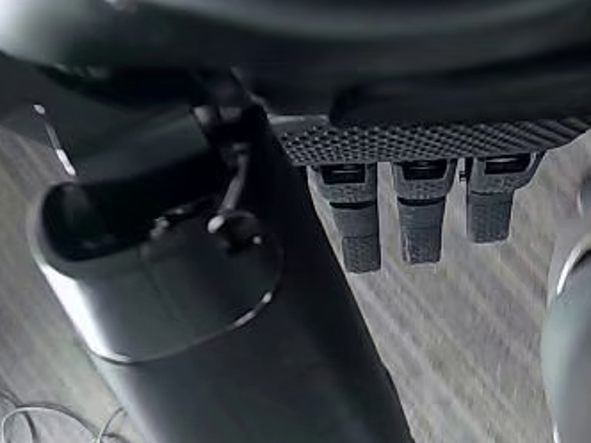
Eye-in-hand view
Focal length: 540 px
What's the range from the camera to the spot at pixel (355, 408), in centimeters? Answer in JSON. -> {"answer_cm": 6.6}
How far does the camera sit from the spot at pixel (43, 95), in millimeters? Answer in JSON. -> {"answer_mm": 56}
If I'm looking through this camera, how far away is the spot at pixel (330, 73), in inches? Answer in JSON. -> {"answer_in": 2.2}
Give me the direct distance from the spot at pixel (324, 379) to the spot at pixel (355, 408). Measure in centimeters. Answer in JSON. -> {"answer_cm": 0.7}
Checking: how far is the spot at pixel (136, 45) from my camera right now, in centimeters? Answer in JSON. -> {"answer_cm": 5.2}
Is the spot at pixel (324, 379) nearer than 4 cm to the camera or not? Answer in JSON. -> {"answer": false}
